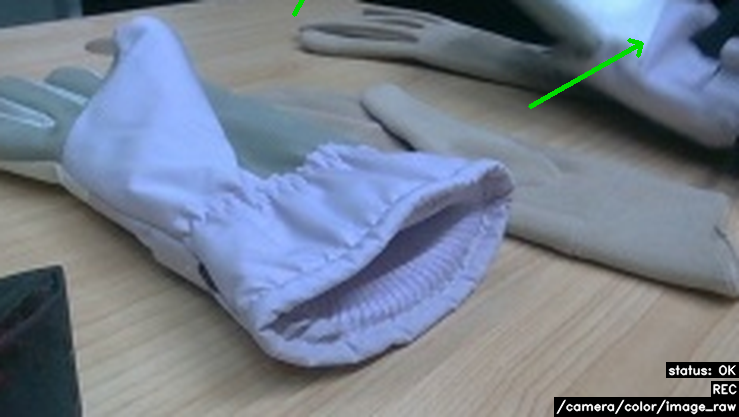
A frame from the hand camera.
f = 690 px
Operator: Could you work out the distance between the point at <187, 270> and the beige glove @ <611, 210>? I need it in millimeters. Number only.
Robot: 173
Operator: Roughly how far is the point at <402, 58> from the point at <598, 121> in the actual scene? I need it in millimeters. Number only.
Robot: 140
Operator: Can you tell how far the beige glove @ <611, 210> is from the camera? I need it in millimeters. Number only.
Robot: 286
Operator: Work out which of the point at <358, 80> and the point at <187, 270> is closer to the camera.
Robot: point at <187, 270>
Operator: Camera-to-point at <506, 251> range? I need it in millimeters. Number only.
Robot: 263
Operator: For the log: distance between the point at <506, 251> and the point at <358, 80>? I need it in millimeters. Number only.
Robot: 207
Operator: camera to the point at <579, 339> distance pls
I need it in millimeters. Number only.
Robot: 217
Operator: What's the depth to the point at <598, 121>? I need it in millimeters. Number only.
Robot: 399
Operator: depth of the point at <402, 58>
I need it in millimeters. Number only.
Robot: 473
